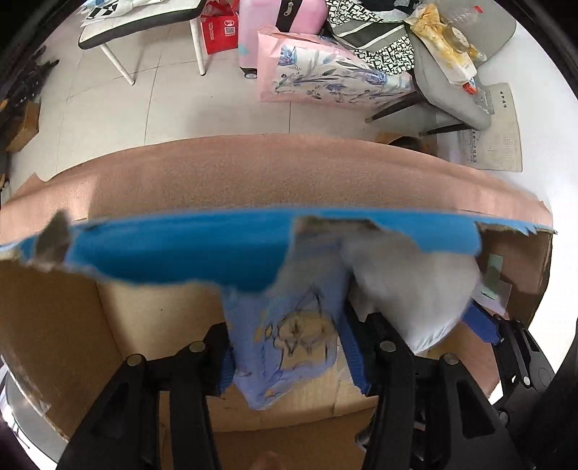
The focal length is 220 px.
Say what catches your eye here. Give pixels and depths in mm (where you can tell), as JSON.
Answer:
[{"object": "pink cloth", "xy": [271, 173]}, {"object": "pink floral bag", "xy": [325, 72], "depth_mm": 508}, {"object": "red carton", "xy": [220, 28]}, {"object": "white-legged chair", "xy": [144, 25]}]

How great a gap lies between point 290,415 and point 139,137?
3.339 feet

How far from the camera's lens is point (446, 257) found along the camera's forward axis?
4.42 inches

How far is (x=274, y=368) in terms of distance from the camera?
98mm

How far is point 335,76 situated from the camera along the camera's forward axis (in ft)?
1.71

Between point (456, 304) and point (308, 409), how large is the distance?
188 mm

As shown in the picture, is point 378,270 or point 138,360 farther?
point 378,270

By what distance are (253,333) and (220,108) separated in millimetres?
904

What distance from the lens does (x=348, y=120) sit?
0.81 metres

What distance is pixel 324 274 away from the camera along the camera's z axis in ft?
0.34

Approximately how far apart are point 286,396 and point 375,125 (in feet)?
3.33

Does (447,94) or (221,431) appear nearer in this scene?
(221,431)

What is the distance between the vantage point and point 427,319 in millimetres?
104

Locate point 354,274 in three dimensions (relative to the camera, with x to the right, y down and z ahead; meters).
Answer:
(0.032, 0.015, 0.106)

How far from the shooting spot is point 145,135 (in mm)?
685

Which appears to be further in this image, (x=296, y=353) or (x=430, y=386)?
(x=296, y=353)

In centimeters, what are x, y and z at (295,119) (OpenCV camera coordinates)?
(1.8, -49.6, 77.2)

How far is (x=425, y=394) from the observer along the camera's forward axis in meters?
0.06
